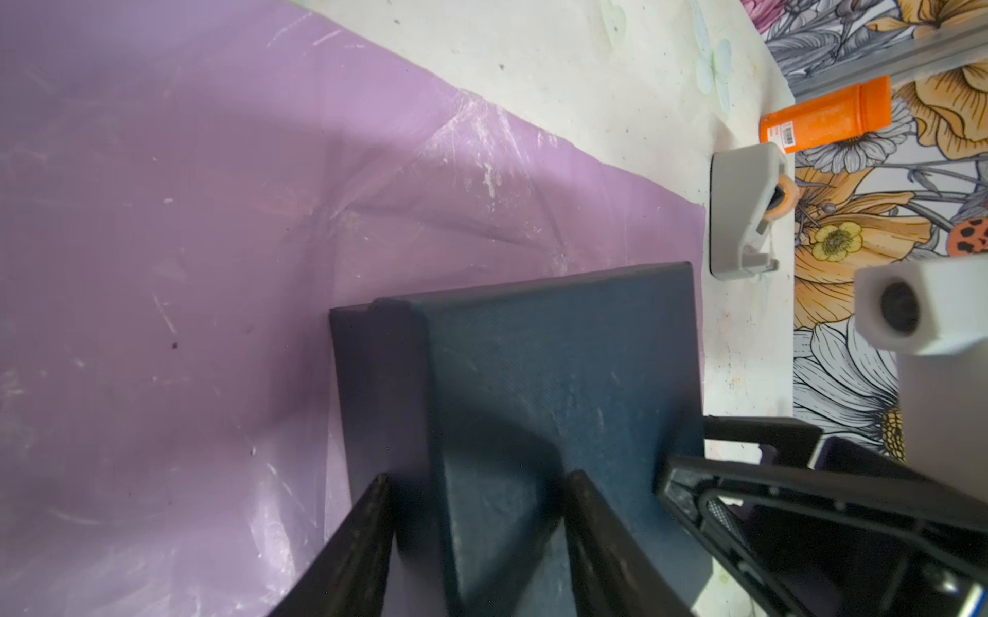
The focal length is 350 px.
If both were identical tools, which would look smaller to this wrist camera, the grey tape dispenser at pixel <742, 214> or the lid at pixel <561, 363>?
the grey tape dispenser
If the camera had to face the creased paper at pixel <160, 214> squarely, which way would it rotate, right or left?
left
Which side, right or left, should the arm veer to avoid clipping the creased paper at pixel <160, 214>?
right
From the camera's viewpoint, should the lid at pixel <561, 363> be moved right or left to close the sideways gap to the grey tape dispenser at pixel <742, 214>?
right
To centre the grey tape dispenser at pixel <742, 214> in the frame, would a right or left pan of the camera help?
right
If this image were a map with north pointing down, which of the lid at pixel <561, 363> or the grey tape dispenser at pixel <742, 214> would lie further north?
the lid
